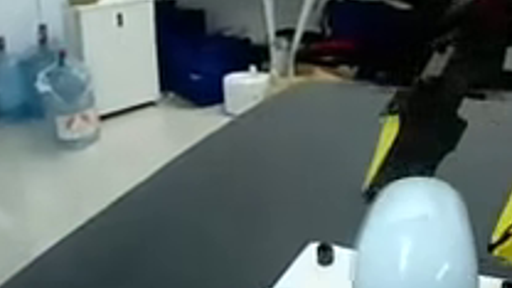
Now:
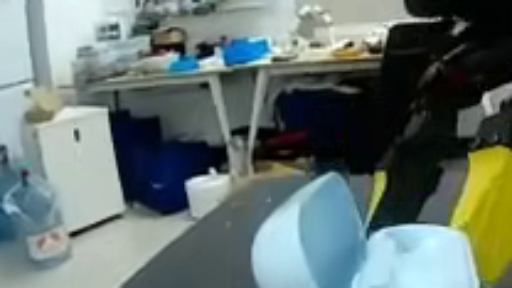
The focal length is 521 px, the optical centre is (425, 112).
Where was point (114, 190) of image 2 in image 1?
[151, 78]
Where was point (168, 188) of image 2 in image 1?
[206, 81]
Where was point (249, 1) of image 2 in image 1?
out of view
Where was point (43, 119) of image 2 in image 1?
[86, 2]
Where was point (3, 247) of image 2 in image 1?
[32, 124]
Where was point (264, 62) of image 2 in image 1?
out of view
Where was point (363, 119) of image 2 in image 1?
[411, 37]
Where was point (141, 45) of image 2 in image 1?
out of view
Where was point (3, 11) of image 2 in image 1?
out of view
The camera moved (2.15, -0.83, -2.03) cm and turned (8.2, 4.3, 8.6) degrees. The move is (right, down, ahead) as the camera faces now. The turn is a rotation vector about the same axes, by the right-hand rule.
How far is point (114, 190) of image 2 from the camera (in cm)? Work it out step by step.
Match in image 1: (151, 78)
Lens distortion: too large to triangulate
Depth ≈ 250.4 cm
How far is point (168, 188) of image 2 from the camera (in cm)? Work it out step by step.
Match in image 1: (206, 81)
Lens distortion: too large to triangulate
Depth ≈ 256.9 cm
